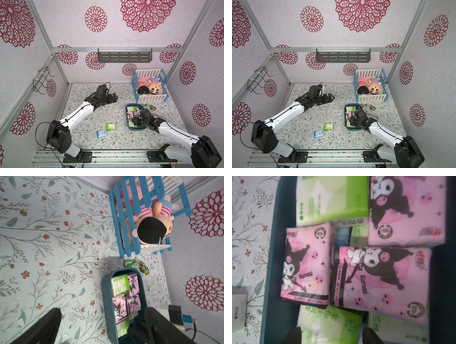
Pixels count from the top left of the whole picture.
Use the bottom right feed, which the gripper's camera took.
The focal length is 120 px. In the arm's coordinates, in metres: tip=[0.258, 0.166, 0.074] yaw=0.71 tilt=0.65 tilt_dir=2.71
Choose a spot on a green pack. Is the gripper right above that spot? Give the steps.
Green pack: at (328, 340)
Where the gripper would land: (340, 323)
Offset right in the image: about -0.013 m
Offset up in the image: about -0.018 m
Image right, in the arm's axes = (cos(yaw), sin(yaw)) = (cos(0.71), sin(0.71)) = (0.758, 0.652)
Image up, in the arm's axes = (-sin(yaw), cos(yaw)) = (-0.652, 0.758)
Move = offset right * image right + offset up * image up = -0.013 * (0.758, 0.652) + (-0.018) * (-0.652, 0.758) = (0.002, -0.022) m
Goal = tip + move = (0.258, 0.166) + (0.002, -0.022) = (0.260, 0.144) m
Length of the move = sqrt(0.002^2 + (-0.022)^2) = 0.022 m
Lined up (within 0.02 m)? 0.022 >= 0.02, so no
